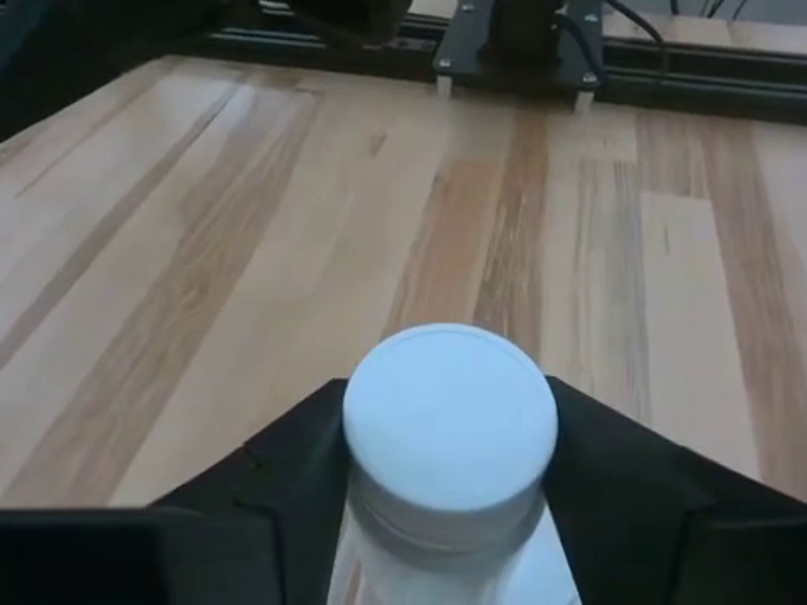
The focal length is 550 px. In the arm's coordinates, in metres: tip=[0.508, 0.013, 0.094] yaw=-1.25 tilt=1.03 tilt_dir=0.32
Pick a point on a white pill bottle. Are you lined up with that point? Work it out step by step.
White pill bottle: pixel (448, 422)
Where the gripper would land if it went straight down: (442, 399)
Gap right in the image ≈ -0.001 m
Gap up in the image ≈ -0.013 m
Image right, in the arm's axes = (cos(yaw), sin(yaw)) = (cos(-1.25), sin(-1.25)) = (0.315, -0.949)
Image up, in the arm's axes = (-sin(yaw), cos(yaw)) = (0.949, 0.315)
Move = gap right · image right + gap up · image up = -0.001 · (0.315, -0.949) + (-0.013) · (0.949, 0.315) = (-0.013, -0.003) m
New position = tip + move = (0.508, 0.013) + (-0.013, -0.003) = (0.495, 0.010) m
Length of the move = √((-0.013)² + (-0.003)²) = 0.013 m
Lined up (within 0.02 m)? 0.013 < 0.02, so yes
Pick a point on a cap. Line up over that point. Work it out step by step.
Cap: pixel (363, 521)
Where the gripper would land if it went straight down: (442, 399)
Gap right in the image ≈ -0.014 m
Gap up in the image ≈ -0.024 m
Image right, in the arm's axes = (cos(yaw), sin(yaw)) = (cos(-1.25), sin(-1.25)) = (0.315, -0.949)
Image up, in the arm's axes = (-sin(yaw), cos(yaw)) = (0.949, 0.315)
Move = gap right · image right + gap up · image up = -0.014 · (0.315, -0.949) + (-0.024) · (0.949, 0.315) = (-0.027, 0.006) m
New position = tip + move = (0.508, 0.013) + (-0.027, 0.006) = (0.481, 0.019) m
Length of the move = √((-0.027)² + 0.006²) = 0.028 m
Lined up already (within 0.02 m)? 0.028 ≥ 0.02, so no
